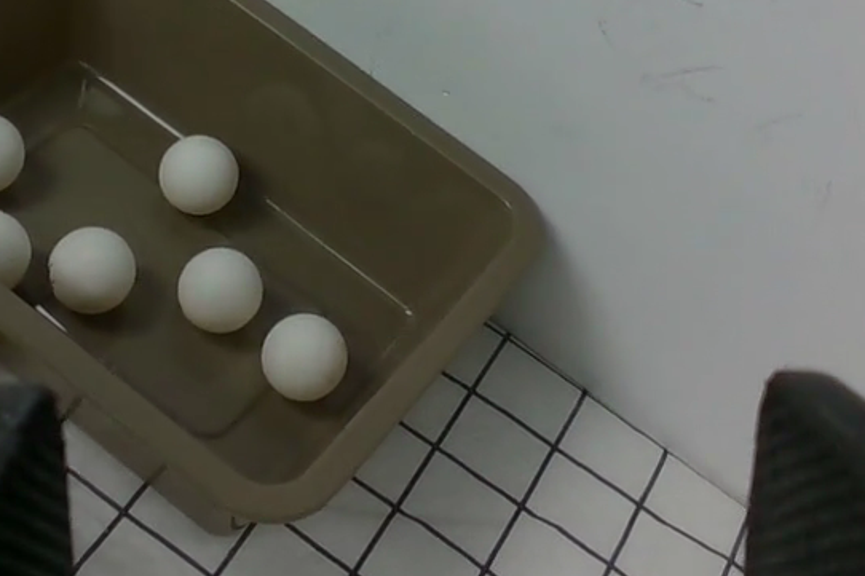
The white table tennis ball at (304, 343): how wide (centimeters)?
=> The white table tennis ball at (304, 343): about 4 centimeters.
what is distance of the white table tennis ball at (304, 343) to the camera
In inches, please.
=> 26 inches or so.
